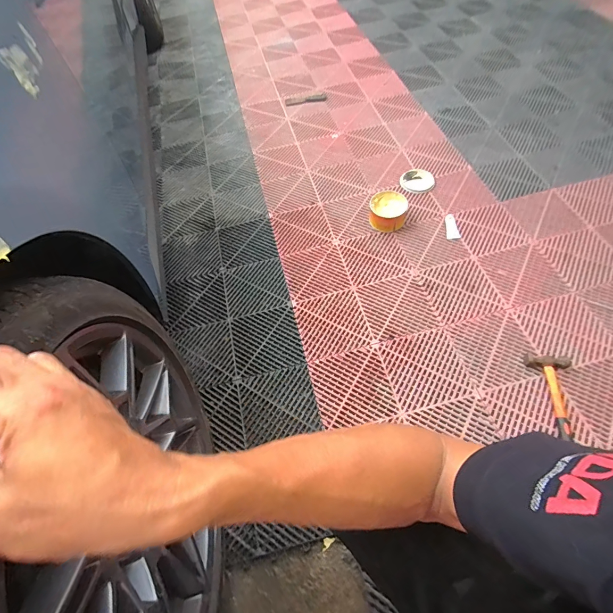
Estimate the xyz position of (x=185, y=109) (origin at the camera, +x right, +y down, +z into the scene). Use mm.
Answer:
(-646, -1052, 1800)

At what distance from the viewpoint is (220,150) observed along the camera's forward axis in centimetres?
157.1

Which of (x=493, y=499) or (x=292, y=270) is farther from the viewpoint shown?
(x=292, y=270)

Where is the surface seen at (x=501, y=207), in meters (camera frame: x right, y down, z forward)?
(0.703, -0.359, 1.222)

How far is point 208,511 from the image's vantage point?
0.197m

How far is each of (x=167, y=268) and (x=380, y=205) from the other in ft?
2.589

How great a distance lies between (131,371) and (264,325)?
500 millimetres

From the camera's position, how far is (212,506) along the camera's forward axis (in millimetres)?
198

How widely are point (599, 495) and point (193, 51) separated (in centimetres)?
294.9

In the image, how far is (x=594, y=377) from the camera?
0.879 meters

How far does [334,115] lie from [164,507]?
183.0 centimetres

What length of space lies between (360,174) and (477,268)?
0.620 m

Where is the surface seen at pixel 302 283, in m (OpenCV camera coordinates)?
(-0.013, -0.073, 1.093)

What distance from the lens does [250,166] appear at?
146.6 cm

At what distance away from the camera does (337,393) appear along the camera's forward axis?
907 millimetres

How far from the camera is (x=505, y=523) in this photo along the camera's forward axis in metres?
0.220

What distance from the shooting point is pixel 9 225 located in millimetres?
579

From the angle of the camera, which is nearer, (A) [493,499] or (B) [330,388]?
(A) [493,499]

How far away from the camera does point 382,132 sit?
158.3cm

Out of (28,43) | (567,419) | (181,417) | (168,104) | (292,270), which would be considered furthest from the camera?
(168,104)

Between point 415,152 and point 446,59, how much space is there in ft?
3.300

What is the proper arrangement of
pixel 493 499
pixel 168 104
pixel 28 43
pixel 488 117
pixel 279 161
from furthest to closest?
1. pixel 168 104
2. pixel 488 117
3. pixel 279 161
4. pixel 28 43
5. pixel 493 499

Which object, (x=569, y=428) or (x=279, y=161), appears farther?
(x=279, y=161)
